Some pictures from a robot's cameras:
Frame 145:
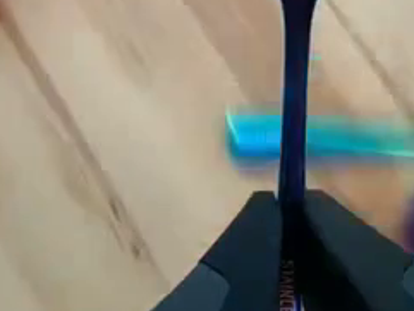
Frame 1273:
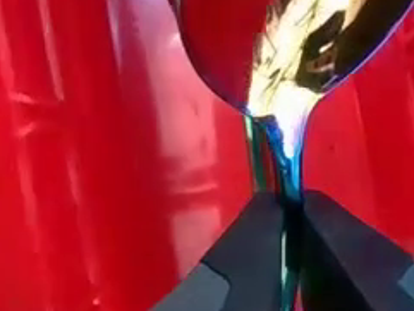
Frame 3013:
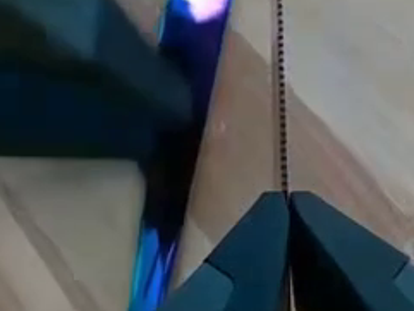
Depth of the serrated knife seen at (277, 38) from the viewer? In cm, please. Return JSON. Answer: {"answer_cm": 15.1}
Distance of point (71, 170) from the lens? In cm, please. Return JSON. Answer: {"answer_cm": 16.6}
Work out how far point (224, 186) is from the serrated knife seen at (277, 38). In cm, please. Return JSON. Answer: {"answer_cm": 4.3}
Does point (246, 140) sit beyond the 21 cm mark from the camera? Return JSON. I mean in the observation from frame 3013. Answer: {"answer": false}
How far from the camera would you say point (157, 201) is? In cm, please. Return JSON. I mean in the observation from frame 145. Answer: {"answer_cm": 23.2}
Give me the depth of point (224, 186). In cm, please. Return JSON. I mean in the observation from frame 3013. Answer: {"answer_cm": 15.3}
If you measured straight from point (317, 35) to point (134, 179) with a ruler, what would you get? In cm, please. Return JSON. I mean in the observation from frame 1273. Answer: {"answer_cm": 10.2}
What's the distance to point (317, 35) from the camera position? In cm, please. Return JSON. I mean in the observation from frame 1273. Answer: {"answer_cm": 9.0}
